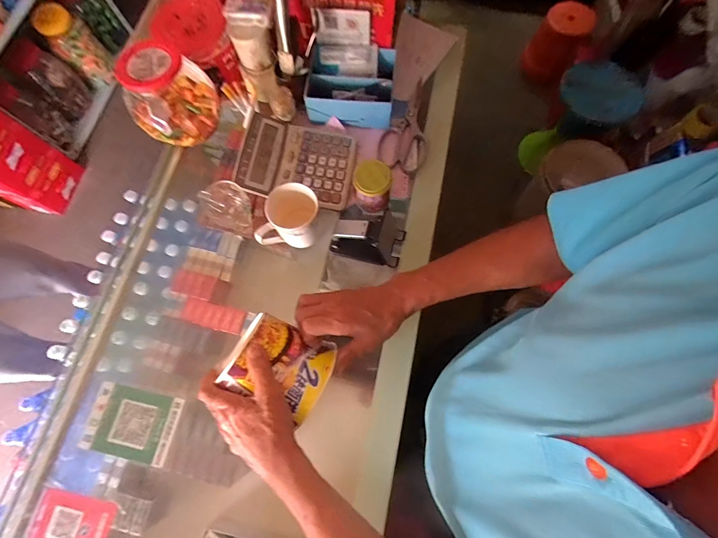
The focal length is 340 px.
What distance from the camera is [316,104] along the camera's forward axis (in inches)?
24.11

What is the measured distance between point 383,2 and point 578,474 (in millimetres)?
646

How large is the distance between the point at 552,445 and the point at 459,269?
0.242 metres

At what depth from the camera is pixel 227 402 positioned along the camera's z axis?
0.389m

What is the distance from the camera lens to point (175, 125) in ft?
2.003

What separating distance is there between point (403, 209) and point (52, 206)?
5.774ft

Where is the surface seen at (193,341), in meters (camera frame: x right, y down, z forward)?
(-0.347, 0.151, 0.712)

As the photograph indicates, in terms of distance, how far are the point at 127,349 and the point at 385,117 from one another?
0.812m

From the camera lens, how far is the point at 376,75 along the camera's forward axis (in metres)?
0.630

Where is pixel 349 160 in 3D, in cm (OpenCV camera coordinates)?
(-1.8, -20.1, 63.0)

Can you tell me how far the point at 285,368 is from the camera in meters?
0.411

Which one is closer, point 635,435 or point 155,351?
point 635,435

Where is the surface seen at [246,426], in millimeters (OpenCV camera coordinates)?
(-123, 173, 374)

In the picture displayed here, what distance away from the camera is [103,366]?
2.716 feet

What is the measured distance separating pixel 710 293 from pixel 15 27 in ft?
7.160

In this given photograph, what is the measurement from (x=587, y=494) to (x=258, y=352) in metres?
0.325

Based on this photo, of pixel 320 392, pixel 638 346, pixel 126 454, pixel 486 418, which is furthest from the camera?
pixel 126 454

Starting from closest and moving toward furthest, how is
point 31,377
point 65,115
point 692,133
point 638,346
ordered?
point 638,346
point 31,377
point 692,133
point 65,115

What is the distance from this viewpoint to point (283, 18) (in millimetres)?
540

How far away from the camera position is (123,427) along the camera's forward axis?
20.81 inches

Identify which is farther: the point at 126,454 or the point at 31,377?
the point at 31,377

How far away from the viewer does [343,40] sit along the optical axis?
0.600 metres

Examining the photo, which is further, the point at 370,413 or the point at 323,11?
the point at 370,413
